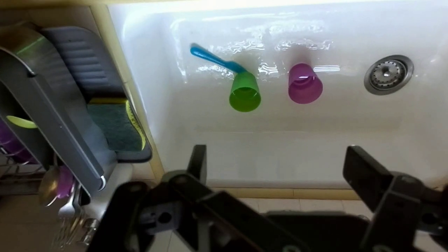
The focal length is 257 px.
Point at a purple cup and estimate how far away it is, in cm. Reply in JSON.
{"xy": [304, 85], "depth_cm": 58.5}
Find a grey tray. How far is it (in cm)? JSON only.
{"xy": [78, 56], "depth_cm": 42.4}
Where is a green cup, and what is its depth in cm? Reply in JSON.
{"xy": [245, 83], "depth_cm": 61.6}
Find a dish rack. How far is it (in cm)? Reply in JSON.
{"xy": [60, 122], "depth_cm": 38.9}
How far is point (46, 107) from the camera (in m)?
0.368
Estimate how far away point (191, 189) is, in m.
0.108
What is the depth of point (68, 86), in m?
0.420
